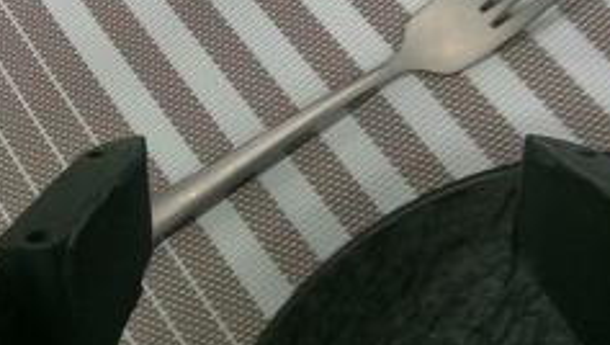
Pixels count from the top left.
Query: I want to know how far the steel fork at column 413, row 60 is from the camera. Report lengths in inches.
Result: 6.8 in
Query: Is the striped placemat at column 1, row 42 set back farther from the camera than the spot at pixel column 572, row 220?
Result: yes
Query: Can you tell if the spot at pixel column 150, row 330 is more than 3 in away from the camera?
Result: yes
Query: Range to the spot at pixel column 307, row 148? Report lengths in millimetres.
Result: 174 mm
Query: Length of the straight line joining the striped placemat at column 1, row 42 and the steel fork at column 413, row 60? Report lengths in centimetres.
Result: 14.3 cm
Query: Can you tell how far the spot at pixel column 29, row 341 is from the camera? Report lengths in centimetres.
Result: 7.0 cm
